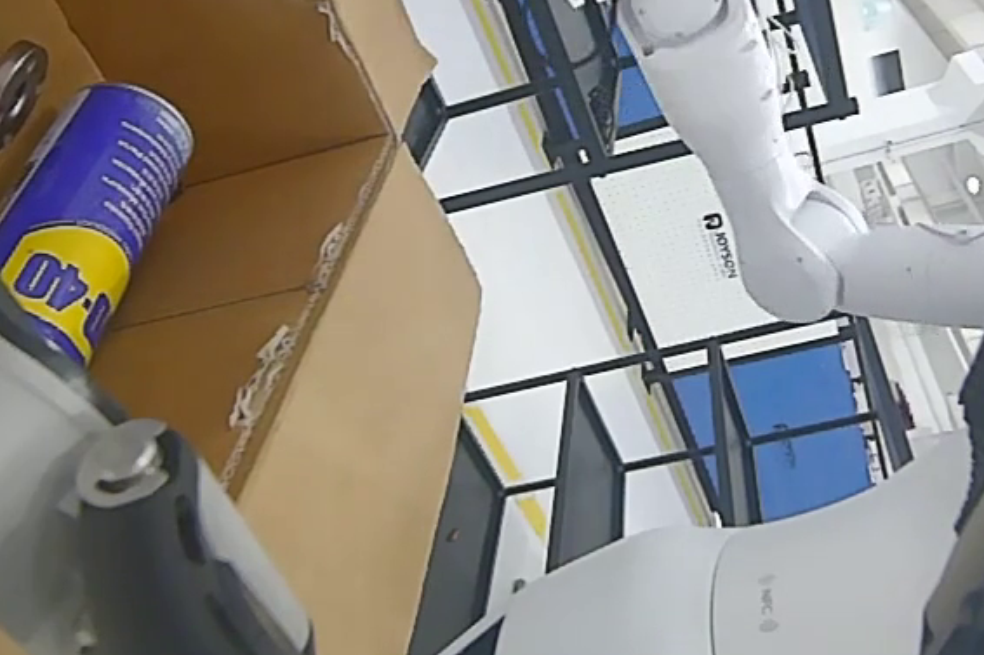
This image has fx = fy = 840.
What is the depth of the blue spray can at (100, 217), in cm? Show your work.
Physical span: about 5.7 cm
Endpoints: (32, 175), (145, 246)
Apparent span = sqrt((145 - 32)^2 + (246 - 175)^2) = 133 px
Distance from the camera = focal length * physical span / apparent span = 840 * 5.7 / 133 = 36.0 cm
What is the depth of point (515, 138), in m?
3.31
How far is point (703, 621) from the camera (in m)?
0.55
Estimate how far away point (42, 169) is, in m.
0.38
